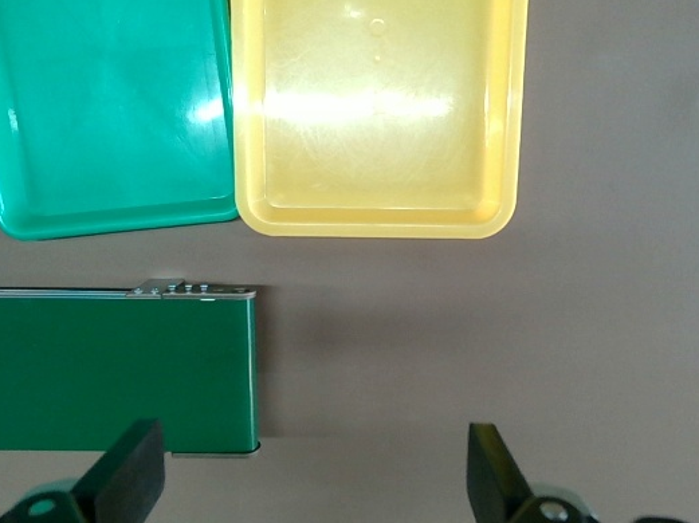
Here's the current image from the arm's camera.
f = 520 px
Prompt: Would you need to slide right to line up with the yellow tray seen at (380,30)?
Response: Yes.

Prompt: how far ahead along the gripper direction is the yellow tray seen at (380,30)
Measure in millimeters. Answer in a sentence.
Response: The approach-axis offset between the TCP and the yellow tray seen at (380,30) is 354 millimeters.

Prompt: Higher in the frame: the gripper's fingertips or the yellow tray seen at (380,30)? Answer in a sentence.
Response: In the frame, the yellow tray seen at (380,30) appears higher than the gripper's fingertips.

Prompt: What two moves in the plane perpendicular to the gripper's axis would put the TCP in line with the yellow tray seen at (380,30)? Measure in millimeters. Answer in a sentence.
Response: In the gripper's frame, pointing the fingers straight at the yellow tray seen at (380,30) calls for a shift of 38 millimeters to the right and 225 millimeters up.

